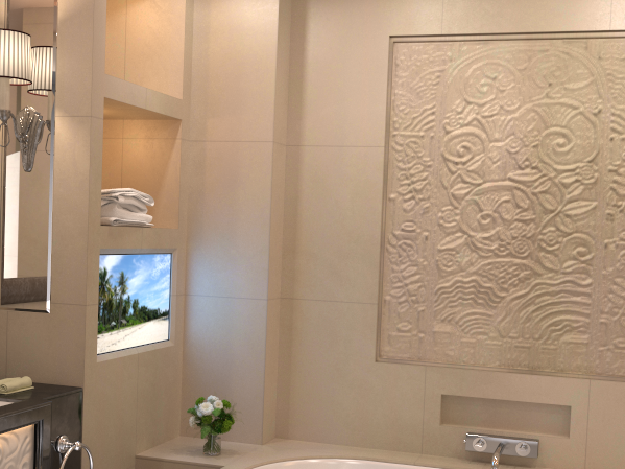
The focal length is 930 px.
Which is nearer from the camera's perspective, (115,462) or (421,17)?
(115,462)

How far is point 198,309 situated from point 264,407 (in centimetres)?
49

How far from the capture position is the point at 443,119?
374 centimetres

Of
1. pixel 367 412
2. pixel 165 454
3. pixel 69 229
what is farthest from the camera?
pixel 367 412

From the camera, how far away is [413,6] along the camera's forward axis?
12.3 feet

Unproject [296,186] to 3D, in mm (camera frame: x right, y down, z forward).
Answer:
(-65, -200, 3896)

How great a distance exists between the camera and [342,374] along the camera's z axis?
3.82 m

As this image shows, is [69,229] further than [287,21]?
No

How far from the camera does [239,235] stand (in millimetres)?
3812

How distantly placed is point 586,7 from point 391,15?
758 millimetres

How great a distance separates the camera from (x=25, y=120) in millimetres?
3214

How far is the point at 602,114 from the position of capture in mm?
3547

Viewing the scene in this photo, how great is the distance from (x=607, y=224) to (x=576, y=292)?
29 centimetres

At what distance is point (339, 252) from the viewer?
384 centimetres

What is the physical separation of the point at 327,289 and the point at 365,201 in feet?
1.32

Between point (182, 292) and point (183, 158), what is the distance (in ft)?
1.83

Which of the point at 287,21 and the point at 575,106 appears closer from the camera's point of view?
the point at 575,106

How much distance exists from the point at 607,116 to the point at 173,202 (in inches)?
68.8

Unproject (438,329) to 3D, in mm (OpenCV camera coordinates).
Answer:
(512, 385, 3726)

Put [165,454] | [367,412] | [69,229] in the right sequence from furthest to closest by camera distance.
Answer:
[367,412], [165,454], [69,229]

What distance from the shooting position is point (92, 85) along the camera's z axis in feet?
10.4

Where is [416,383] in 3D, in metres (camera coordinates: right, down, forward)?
(0.42, 0.61, 3.73)

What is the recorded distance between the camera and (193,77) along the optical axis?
12.7 feet
